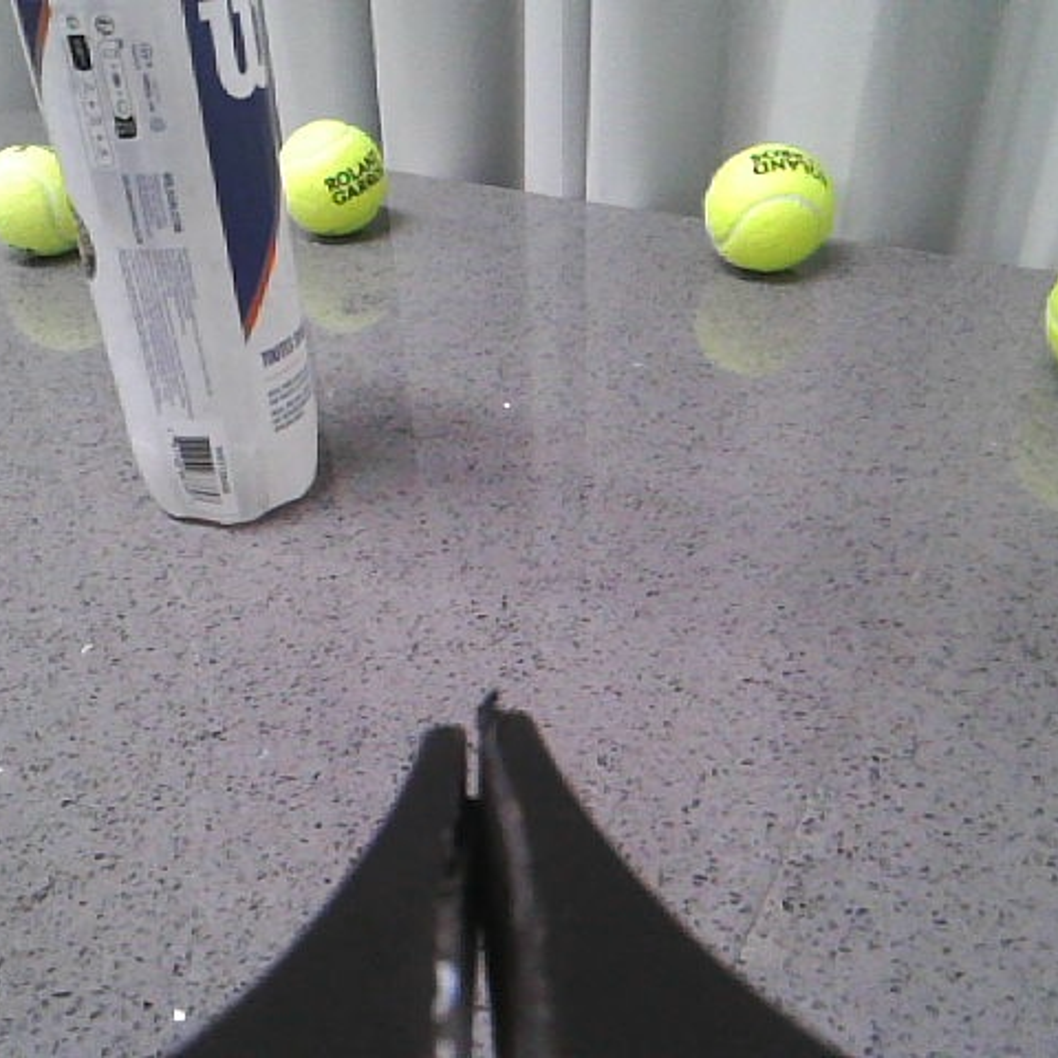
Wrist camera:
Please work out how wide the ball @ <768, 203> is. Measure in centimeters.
6.8
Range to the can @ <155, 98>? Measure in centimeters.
32.7
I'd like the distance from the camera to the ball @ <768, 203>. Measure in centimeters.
57.1
